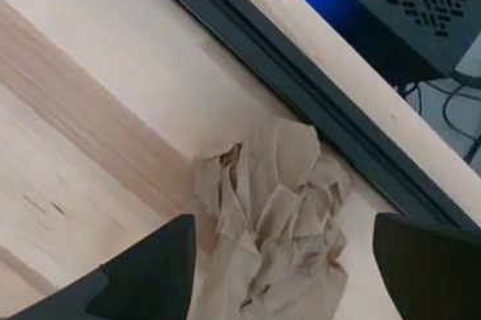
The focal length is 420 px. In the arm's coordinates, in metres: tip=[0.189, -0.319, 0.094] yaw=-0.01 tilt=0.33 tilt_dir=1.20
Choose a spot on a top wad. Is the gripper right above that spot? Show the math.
Top wad: pixel (269, 226)
Spot straight below the gripper: (251, 193)
Gap right in the picture ~ 0.008 m
Gap up in the picture ~ -0.014 m
Picture right, in the arm's axes = (cos(yaw), sin(yaw)) = (cos(-0.01), sin(-0.01)) = (1.000, -0.010)
Picture up, in the arm's axes = (-sin(yaw), cos(yaw)) = (0.010, 1.000)
Move = gap right * picture right + gap up * picture up = 0.008 * (1.000, -0.010) + (-0.014) * (0.010, 1.000) = (0.008, -0.014) m
New position = tip + move = (0.189, -0.319) + (0.008, -0.014) = (0.197, -0.333) m
Length of the move = sqrt(0.008**2 + (-0.014)**2) = 0.016 m
Lined up (within 0.02 m)? 0.016 < 0.02, so yes
